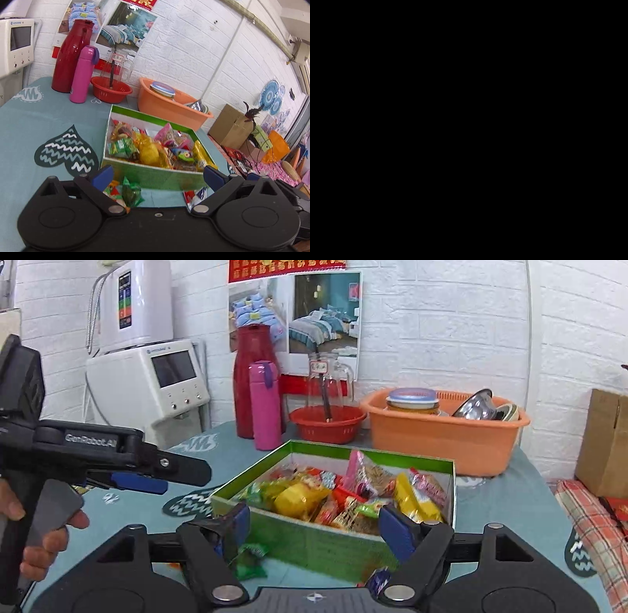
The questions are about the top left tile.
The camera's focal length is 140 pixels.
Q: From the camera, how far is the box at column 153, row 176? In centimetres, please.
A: 25.1 centimetres or so.
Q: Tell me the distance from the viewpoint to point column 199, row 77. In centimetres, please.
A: The depth is 69.8 centimetres.
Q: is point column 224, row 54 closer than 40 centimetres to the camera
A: no
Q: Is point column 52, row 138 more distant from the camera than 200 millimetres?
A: yes
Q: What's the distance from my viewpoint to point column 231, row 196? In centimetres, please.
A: I'd estimate 6.8 centimetres.
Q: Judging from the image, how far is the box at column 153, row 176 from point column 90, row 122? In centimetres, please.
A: The distance is about 24.0 centimetres.
